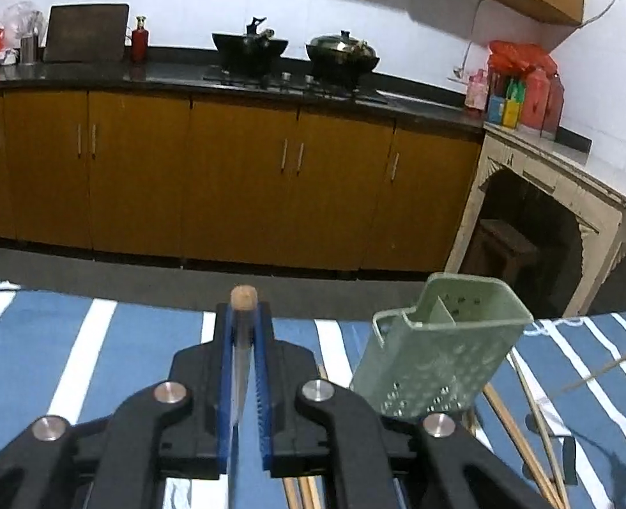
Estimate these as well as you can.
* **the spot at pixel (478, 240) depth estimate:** 153.9 centimetres.
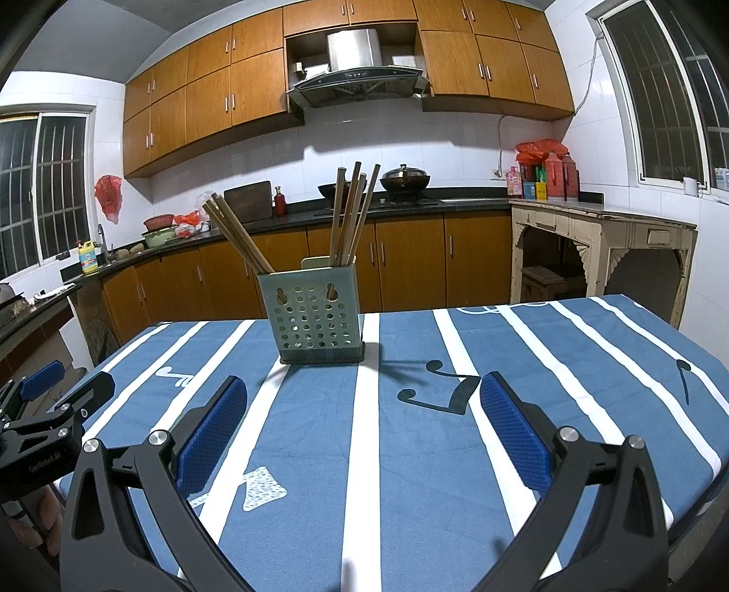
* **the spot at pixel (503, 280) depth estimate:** 156.4 centimetres.
